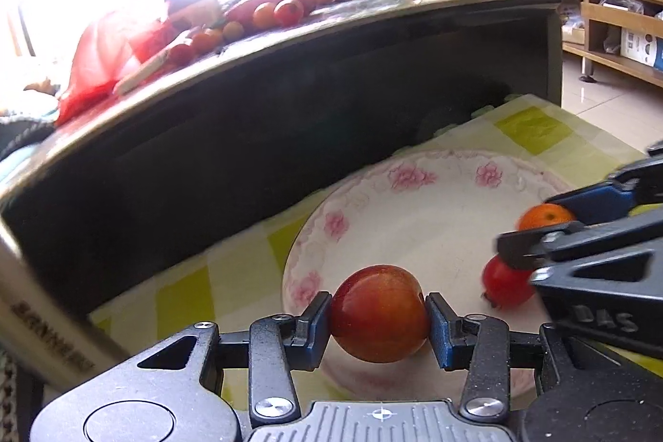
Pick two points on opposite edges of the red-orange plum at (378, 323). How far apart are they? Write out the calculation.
Physical size ≈ 3.8 cm
Opposite edges: (366, 267), (388, 363)
Size in the image = √((388 − 366)² + (363 − 267)²) = 98 px
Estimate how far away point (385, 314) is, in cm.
12.5
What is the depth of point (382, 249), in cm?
23.3
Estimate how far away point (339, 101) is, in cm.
26.7
